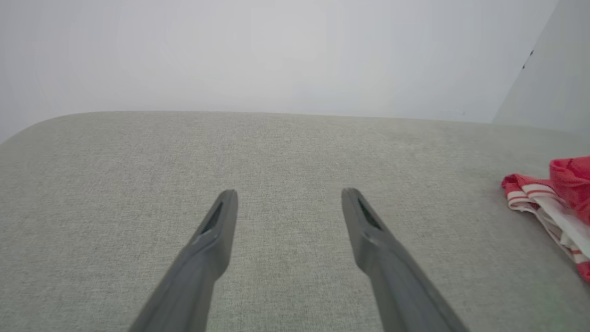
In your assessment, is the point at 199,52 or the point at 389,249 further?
the point at 199,52

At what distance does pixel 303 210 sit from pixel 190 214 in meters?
0.104

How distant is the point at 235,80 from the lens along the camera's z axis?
0.552 m

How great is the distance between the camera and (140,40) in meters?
0.475

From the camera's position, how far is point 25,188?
252mm

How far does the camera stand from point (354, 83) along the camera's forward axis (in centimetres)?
60.3

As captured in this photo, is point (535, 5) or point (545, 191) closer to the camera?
point (545, 191)

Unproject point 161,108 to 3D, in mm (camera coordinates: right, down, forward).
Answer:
(-291, -125, 558)

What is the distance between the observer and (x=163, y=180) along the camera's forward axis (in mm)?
270

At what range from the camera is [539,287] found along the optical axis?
0.215 metres

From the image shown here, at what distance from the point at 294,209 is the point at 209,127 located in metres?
0.202

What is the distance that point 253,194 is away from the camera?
261mm

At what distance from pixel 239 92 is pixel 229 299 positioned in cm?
46.8

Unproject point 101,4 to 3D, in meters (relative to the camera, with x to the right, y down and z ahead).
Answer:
(-0.341, -0.284, 0.430)

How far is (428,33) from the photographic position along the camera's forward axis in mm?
559

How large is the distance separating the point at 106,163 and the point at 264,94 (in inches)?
14.30

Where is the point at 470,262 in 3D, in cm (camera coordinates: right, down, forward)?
(14.9, 8.2, 22.4)

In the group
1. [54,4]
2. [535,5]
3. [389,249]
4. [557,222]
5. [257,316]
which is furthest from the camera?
[535,5]

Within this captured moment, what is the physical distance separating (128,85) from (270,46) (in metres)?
0.303

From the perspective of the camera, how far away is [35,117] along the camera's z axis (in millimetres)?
519

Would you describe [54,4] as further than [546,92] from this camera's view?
No

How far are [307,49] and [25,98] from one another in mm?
585

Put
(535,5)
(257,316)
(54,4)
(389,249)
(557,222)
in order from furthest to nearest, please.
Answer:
1. (535,5)
2. (54,4)
3. (557,222)
4. (257,316)
5. (389,249)
